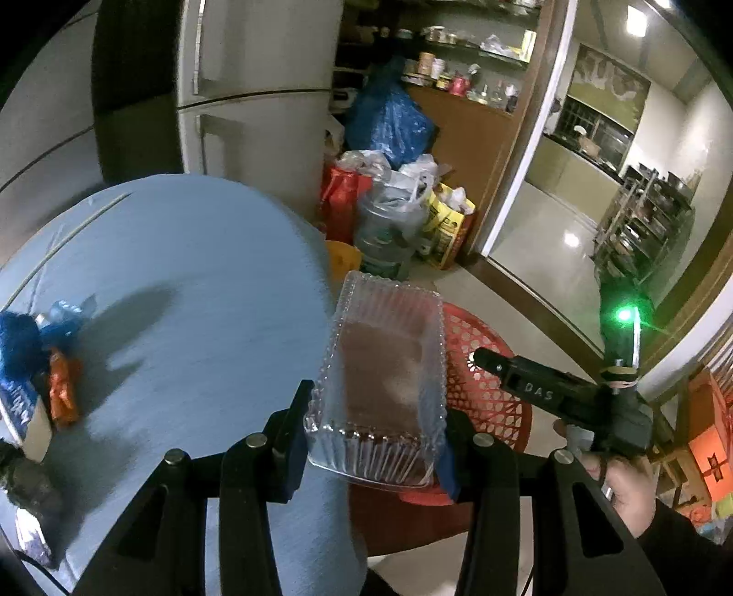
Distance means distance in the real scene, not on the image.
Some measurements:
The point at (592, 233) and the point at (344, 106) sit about 2962 mm from each other.
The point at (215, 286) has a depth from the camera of 246 mm.
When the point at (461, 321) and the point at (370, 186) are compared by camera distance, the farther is the point at (370, 186).
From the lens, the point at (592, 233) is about 2326 mm away.
